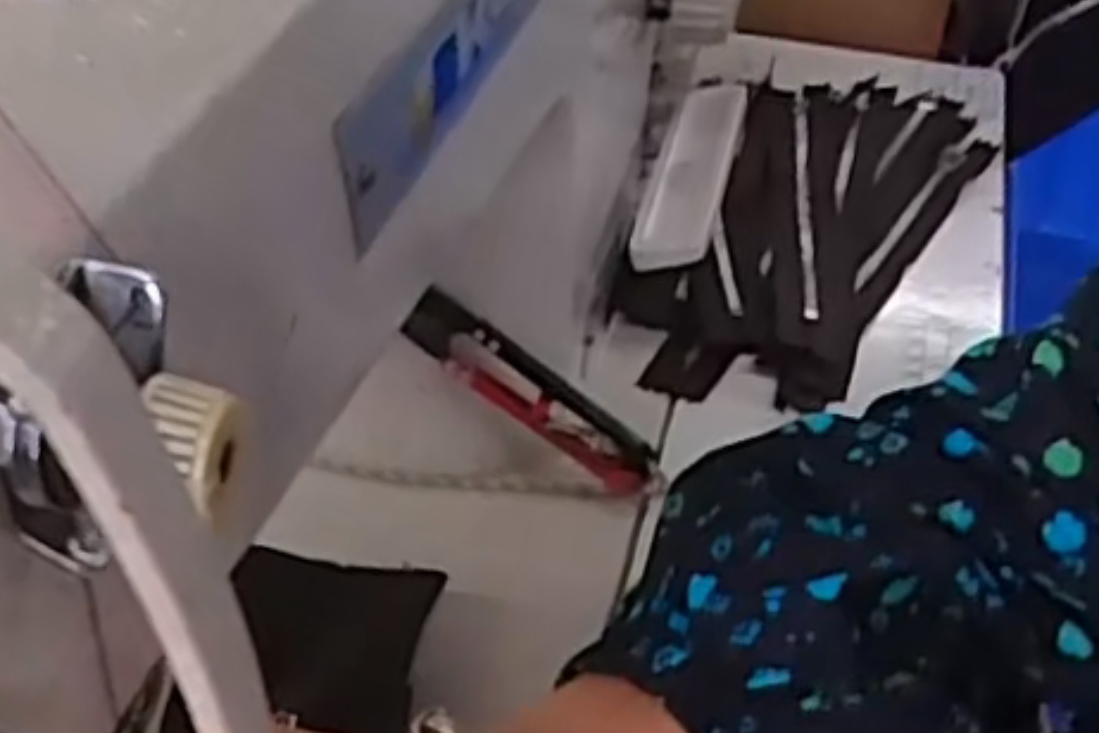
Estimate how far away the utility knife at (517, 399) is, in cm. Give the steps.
Edge pixels: (413, 307), (651, 484)
Actual span parallel to the image plane: about 8.8 cm
Span in pixels = sqrt((651 - 413)^2 + (484 - 307)^2) = 297 px
Focal length: about 1400 px
Distance from the camera = focal length * actual span / span in pixels = 1400 * 8.8 / 297 = 41.5 cm
